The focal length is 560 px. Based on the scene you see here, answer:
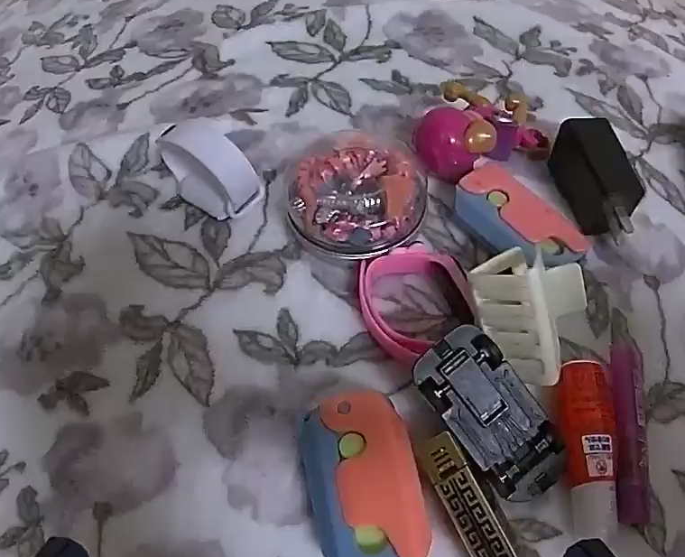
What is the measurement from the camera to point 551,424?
0.198 meters

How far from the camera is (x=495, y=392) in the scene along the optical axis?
19.8 centimetres

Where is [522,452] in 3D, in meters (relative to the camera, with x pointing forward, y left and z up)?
(0.194, -0.068, -0.063)

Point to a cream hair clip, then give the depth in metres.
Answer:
[528, 307], 0.201 metres

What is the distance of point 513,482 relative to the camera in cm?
19.1

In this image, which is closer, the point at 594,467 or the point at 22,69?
the point at 594,467

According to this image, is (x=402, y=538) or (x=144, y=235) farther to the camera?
(x=144, y=235)

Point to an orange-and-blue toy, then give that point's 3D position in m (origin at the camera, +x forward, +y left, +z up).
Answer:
(365, 478), at (0.190, -0.009, -0.072)

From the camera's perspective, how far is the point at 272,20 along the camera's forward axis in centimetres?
39.7

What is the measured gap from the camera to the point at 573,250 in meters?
0.246

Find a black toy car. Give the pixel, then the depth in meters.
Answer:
(492,420), 0.196 meters

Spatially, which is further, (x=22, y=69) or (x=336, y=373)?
(x=22, y=69)

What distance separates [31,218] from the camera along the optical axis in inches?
11.77

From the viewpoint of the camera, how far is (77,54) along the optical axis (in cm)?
40.2

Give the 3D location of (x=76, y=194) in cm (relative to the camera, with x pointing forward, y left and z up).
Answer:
(30.5, 15.7, 5.6)

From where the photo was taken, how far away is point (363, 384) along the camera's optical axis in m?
0.232

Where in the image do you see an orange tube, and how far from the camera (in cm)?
[587,433], 19.7 cm

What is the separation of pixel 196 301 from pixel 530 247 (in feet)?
0.519

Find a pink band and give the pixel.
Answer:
[406,302]

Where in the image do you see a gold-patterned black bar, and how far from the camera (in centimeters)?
[487,533], 18.2 centimeters

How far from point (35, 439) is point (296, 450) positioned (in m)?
0.125

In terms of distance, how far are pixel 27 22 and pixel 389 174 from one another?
452 mm

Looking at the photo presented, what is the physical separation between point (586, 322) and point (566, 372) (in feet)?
0.142
